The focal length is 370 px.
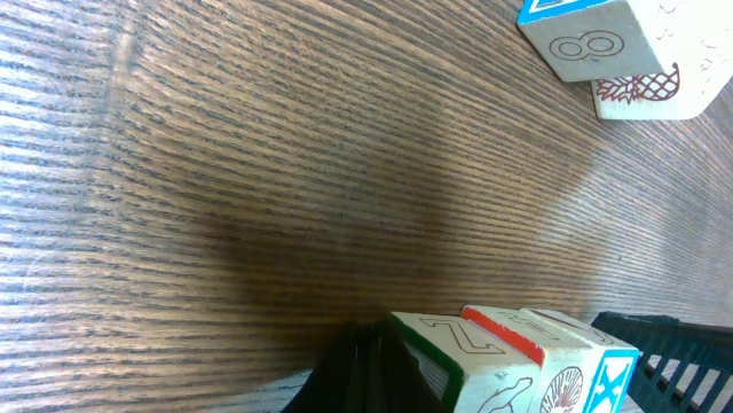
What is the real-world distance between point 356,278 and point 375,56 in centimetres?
5.4

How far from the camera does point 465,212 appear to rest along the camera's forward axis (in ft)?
0.37

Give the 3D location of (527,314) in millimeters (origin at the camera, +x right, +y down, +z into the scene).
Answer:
(56, 37, 129)

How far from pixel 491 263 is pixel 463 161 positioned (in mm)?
38

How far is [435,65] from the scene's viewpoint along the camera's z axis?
0.10m

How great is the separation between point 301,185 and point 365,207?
1.8cm

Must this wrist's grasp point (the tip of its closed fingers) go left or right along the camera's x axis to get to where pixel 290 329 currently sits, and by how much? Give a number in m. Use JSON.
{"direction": "left", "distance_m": 0.018}

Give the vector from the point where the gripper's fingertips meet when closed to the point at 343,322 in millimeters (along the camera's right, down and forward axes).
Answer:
(-5, -4, 2)

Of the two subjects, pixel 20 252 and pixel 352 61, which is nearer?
pixel 20 252

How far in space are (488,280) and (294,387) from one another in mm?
70

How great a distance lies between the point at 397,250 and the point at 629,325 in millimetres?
108

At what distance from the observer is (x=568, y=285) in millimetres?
154

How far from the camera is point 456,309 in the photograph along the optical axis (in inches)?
4.70

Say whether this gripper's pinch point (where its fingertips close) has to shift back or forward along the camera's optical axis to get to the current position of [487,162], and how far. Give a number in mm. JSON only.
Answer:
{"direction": "forward", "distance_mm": 18}

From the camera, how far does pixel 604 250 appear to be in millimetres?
164

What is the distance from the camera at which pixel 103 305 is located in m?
0.07

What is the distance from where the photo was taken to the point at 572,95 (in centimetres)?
12.9

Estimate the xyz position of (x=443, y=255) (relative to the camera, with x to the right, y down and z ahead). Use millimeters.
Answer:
(23, 14, 111)

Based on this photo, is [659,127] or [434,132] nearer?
[434,132]

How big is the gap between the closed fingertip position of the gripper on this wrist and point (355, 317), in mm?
6

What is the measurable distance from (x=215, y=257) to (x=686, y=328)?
0.520 feet

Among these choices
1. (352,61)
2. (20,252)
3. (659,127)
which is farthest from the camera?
(659,127)

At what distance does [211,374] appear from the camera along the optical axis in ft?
0.27

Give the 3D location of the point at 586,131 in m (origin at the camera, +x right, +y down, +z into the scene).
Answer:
(0.082, -0.029, 0.138)

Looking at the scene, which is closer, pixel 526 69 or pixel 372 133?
pixel 372 133

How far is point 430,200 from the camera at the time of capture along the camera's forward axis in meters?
0.10

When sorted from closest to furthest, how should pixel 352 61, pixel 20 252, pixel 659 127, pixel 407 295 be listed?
pixel 20 252 → pixel 352 61 → pixel 407 295 → pixel 659 127
